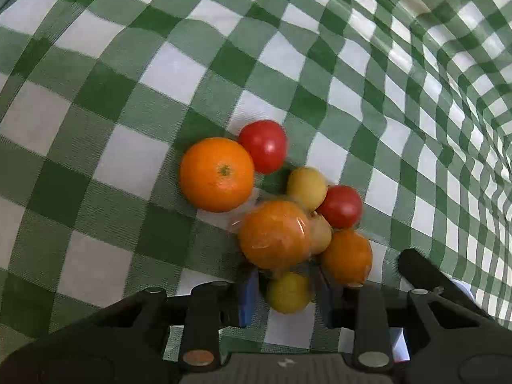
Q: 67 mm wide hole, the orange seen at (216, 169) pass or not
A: Yes
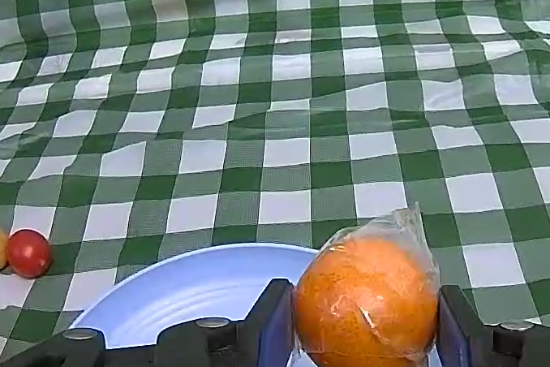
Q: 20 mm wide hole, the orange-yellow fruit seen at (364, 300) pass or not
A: No
